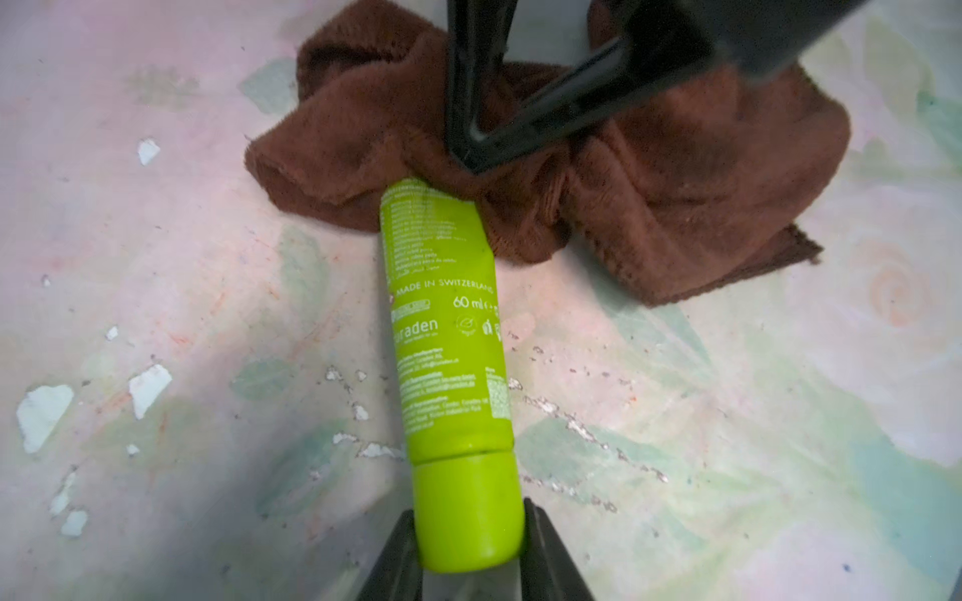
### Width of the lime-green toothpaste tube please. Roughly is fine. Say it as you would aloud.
Twenty-nine millimetres

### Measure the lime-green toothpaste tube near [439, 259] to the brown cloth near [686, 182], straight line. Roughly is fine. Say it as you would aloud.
Eighty-eight millimetres

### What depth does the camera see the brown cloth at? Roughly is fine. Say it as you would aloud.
One hundred fourteen millimetres

